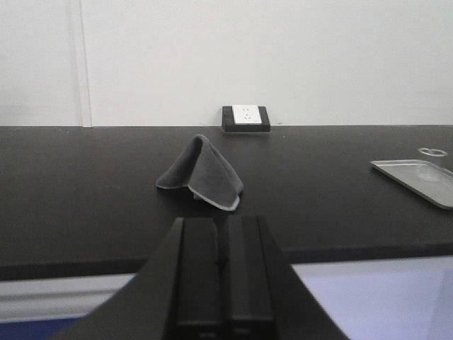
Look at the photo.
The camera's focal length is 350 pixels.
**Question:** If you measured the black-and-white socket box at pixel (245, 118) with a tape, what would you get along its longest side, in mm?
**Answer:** 147 millimetres.

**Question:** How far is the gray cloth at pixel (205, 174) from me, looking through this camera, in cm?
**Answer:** 59.0 centimetres.

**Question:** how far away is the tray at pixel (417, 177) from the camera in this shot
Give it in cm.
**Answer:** 73.6 centimetres.

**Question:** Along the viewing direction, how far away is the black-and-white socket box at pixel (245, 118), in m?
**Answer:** 1.099 metres.

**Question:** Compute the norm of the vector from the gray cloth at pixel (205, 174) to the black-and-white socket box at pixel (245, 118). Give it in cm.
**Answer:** 54.0 centimetres.

